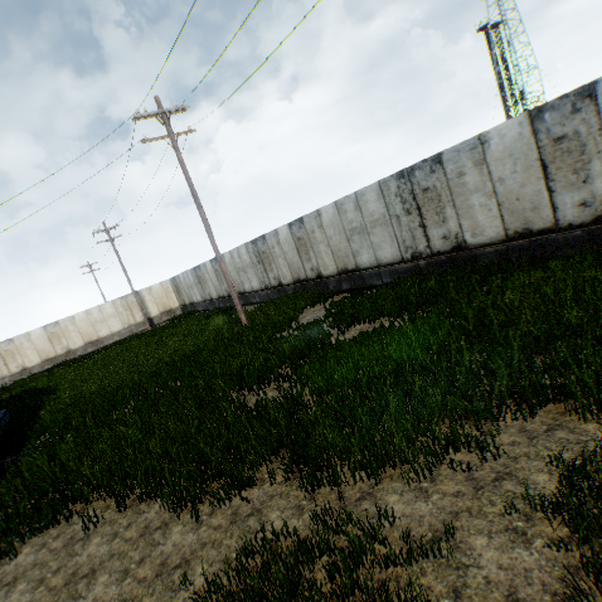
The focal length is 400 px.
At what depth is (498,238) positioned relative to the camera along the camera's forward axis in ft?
39.1

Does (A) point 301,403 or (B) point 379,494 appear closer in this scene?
(B) point 379,494

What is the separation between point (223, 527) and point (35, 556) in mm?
3191

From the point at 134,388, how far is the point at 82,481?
5356 mm

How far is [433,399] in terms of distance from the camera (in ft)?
18.5

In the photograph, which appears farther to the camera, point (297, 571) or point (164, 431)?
point (164, 431)

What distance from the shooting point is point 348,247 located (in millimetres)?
16796

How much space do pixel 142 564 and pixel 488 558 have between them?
12.4 ft

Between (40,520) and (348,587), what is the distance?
553cm

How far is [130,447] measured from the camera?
721 centimetres

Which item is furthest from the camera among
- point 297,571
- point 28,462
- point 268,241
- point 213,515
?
point 268,241

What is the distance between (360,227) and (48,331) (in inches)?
1181

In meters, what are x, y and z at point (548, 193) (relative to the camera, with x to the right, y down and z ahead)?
(5.87, -2.55, 10.57)

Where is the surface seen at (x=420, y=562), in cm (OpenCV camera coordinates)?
(102, 228, 349)

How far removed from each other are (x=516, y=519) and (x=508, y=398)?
1.84 meters

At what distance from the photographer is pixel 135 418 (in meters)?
9.01

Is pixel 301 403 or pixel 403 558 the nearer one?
pixel 403 558

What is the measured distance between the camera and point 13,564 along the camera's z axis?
5342mm

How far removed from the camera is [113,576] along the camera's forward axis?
445cm

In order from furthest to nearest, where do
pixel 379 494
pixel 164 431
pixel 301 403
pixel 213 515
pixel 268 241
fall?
pixel 268 241 > pixel 164 431 > pixel 301 403 > pixel 213 515 > pixel 379 494

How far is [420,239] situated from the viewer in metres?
13.9

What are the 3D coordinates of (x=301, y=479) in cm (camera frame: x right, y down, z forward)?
(-1, 220, 484)

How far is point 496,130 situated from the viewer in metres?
11.0
